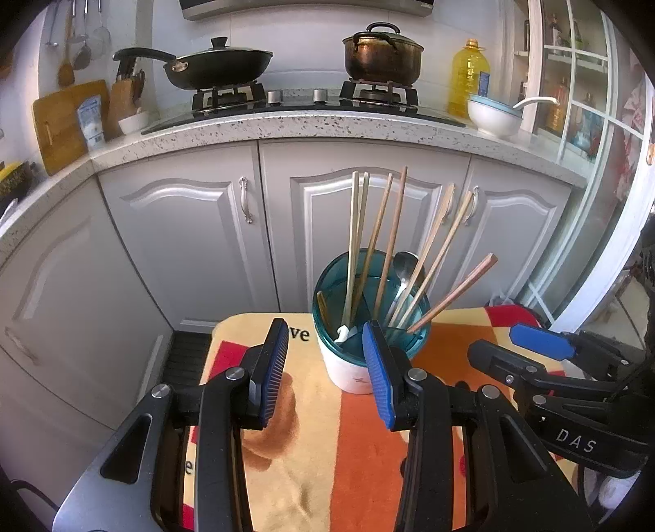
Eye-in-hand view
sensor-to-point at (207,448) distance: 0.05 metres.
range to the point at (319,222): 0.55 metres.
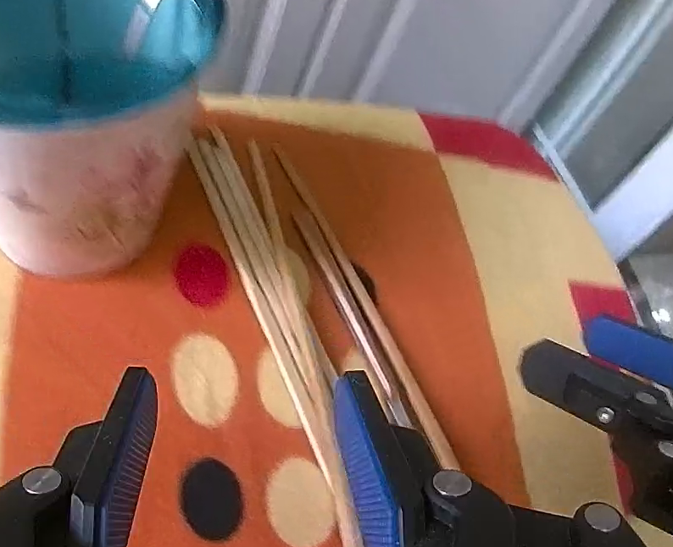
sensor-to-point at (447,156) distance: 0.37 metres.
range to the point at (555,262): 0.36 metres.
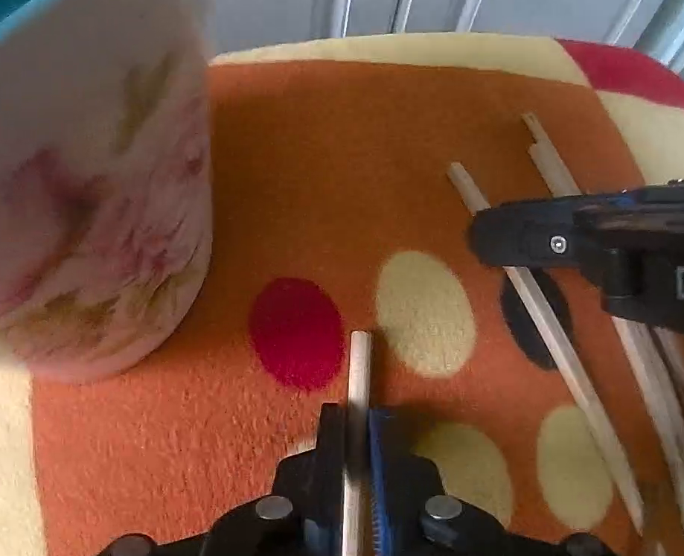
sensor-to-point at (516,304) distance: 0.15 metres.
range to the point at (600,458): 0.13 metres.
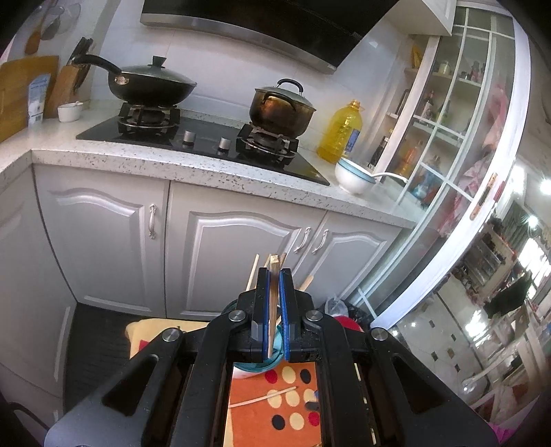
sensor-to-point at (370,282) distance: 0.99 metres.
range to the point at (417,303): 0.70 metres.
